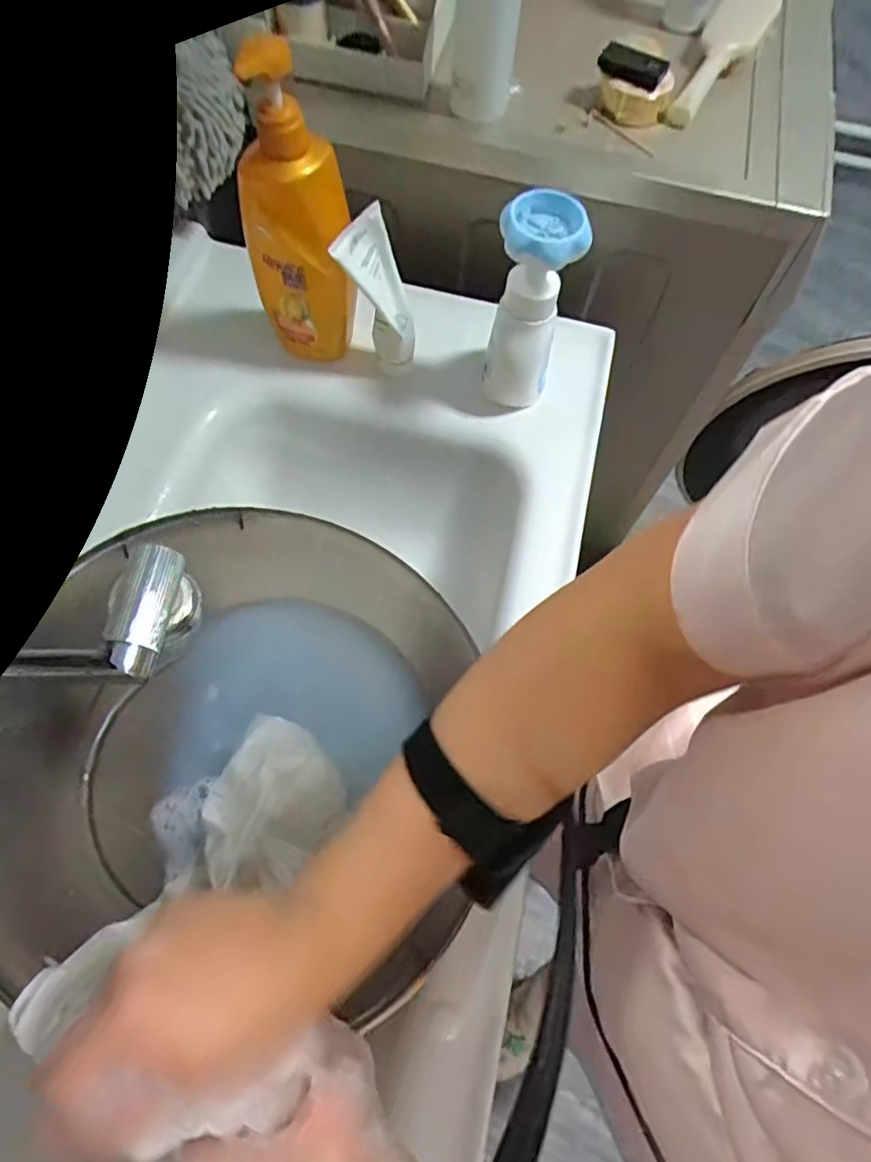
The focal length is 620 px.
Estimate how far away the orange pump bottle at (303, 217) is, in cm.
52.5
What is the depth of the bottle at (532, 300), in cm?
55.7
